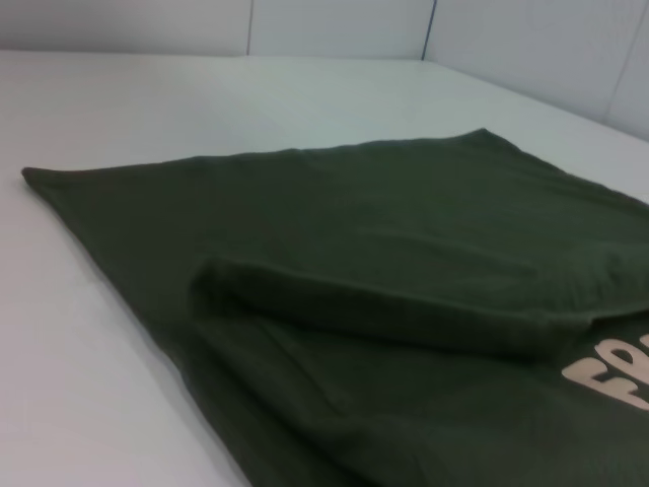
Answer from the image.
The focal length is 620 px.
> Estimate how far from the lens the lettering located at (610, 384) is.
Around 33.0 centimeters.
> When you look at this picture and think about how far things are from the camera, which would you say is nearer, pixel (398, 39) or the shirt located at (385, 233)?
The shirt located at (385, 233).
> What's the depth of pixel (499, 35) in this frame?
Around 104.9 centimeters.
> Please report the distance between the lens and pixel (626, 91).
Around 89.5 centimeters.
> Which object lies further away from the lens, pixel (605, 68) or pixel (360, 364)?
Pixel (605, 68).
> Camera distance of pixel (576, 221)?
Around 53.5 centimeters.
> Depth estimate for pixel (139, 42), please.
Around 87.1 centimeters.
